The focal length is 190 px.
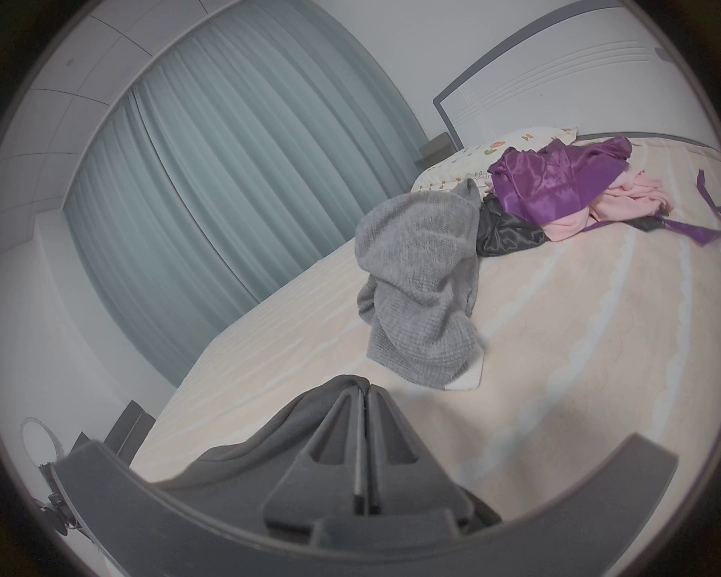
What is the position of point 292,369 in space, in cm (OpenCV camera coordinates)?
(-10.5, 12.6, 28.0)

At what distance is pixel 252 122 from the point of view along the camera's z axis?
3.057 ft

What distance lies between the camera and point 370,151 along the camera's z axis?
3.803ft

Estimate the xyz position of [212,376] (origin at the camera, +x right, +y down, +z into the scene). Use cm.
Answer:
(-45.8, 27.2, 48.5)

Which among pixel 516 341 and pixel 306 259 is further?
pixel 306 259

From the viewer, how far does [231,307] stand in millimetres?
1342

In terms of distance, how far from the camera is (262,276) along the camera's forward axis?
1.300 metres

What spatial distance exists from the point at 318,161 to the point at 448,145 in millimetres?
819

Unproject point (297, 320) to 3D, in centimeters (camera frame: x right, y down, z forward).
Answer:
(-15.1, 7.7, 45.4)

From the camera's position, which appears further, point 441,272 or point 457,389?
point 441,272

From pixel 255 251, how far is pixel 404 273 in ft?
4.405

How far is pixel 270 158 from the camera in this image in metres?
1.049

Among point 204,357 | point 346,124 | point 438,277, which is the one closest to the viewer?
point 438,277

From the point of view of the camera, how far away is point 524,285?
163 mm

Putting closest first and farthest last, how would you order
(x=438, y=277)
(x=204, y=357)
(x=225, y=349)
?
(x=438, y=277)
(x=225, y=349)
(x=204, y=357)

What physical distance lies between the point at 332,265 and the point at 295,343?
1.383 feet

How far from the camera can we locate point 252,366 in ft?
1.238

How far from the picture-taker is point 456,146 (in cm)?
94.5

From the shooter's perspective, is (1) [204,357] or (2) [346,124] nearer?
(1) [204,357]

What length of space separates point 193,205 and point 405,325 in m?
1.630

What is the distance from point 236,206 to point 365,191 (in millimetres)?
886

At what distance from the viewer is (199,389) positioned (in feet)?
1.496

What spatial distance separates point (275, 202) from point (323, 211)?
328 mm
